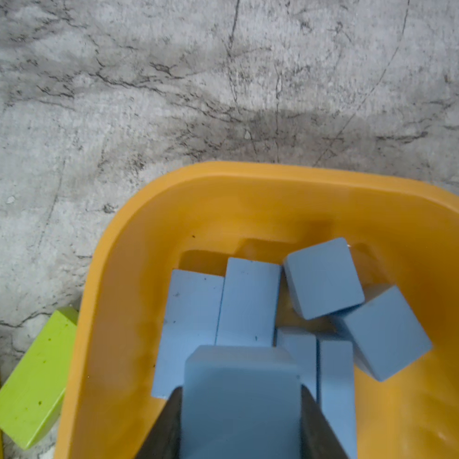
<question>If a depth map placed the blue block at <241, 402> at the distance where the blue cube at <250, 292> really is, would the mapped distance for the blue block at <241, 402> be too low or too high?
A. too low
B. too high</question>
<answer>B</answer>
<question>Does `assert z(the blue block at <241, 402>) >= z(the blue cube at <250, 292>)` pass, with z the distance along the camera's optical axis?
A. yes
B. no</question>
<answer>B</answer>
